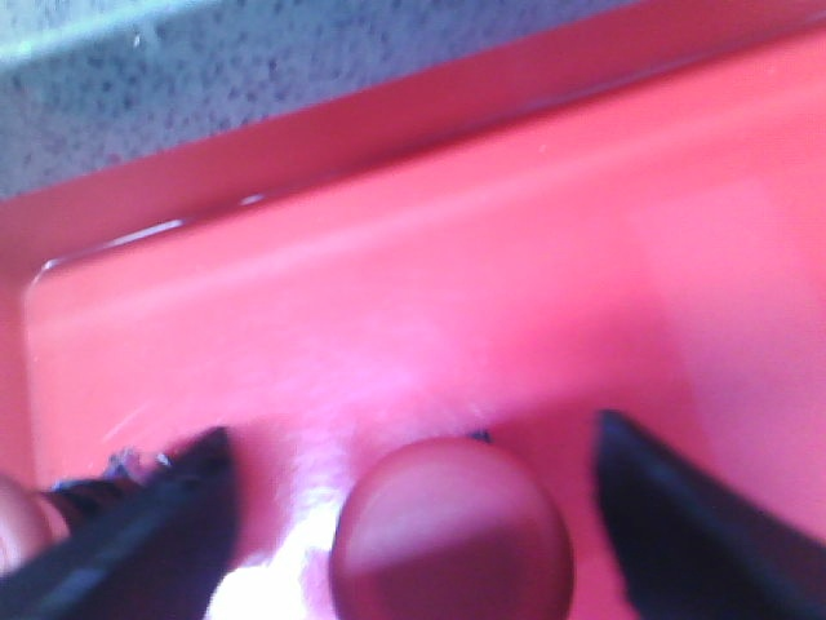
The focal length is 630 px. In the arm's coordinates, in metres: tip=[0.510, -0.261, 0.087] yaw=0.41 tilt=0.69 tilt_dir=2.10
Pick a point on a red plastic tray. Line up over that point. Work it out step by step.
Red plastic tray: pixel (617, 248)
Where the gripper would land: (425, 469)
Offset right in the picture: about 0.051 m
Offset up in the picture: about 0.063 m
Picture right, in the arm's axes = (cos(yaw), sin(yaw)) = (cos(0.41), sin(0.41)) = (0.917, 0.399)
Picture up, in the arm's axes = (-sin(yaw), cos(yaw)) = (-0.399, 0.917)
Move = offset right * picture right + offset up * picture up = 0.051 * (0.917, 0.399) + 0.063 * (-0.399, 0.917) = (0.022, 0.078) m
Target = tip + move = (0.510, -0.261) + (0.022, 0.078) = (0.532, -0.183) m
Length of the move = sqrt(0.022^2 + 0.078^2) = 0.081 m
Lined up before moving (within 0.02 m)? 0.081 >= 0.02, so no
